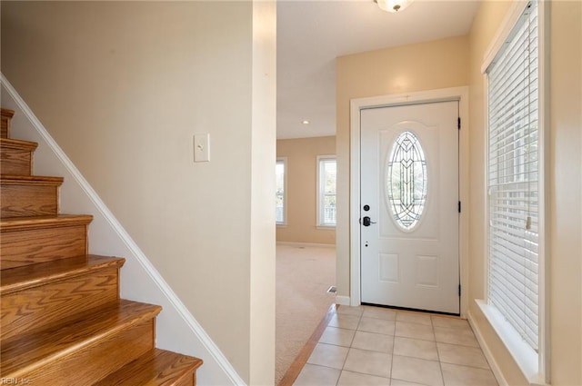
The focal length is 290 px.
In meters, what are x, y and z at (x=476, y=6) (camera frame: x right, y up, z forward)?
(1.41, 1.42, 2.20)

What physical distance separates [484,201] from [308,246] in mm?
4844

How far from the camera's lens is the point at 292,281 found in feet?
13.0

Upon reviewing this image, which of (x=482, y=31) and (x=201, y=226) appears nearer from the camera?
(x=201, y=226)

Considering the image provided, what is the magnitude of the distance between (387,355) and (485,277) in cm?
88

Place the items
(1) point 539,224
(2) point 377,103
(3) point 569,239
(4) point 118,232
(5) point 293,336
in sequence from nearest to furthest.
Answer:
(3) point 569,239, (1) point 539,224, (4) point 118,232, (5) point 293,336, (2) point 377,103

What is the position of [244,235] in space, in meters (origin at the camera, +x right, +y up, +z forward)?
(-0.20, -0.18, 1.24)

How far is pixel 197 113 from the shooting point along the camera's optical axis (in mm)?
1328

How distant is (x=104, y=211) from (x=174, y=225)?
0.44m

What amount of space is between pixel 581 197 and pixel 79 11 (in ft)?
7.95

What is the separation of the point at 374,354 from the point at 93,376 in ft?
5.50

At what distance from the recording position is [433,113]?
2.72m

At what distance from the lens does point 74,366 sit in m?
1.01

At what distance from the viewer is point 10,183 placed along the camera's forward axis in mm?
1376

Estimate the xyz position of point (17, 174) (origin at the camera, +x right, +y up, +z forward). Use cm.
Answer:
(-147, 10, 155)

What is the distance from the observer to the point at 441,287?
2.71 meters

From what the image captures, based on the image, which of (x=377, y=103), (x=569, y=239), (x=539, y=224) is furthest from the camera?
(x=377, y=103)

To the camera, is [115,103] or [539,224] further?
[115,103]

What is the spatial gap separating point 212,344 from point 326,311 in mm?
1720

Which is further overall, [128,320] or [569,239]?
[128,320]

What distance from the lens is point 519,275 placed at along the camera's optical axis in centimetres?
150

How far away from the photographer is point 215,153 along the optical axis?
4.24 feet

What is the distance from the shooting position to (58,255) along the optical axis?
139 cm
